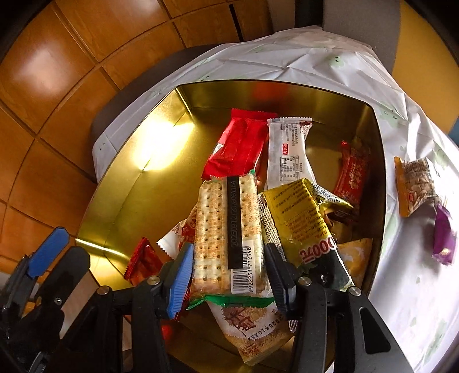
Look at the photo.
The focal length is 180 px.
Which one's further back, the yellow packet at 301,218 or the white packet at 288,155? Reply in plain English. The white packet, it's more distant.
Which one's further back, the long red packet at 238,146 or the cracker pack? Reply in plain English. The long red packet, it's more distant.
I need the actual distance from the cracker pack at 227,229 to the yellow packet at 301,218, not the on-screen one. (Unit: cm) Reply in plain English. About 5.0 centimeters.
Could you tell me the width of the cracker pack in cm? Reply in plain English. Something like 4.4 centimeters.
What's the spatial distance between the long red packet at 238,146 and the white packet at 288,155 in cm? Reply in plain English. About 5.5 centimeters apart.
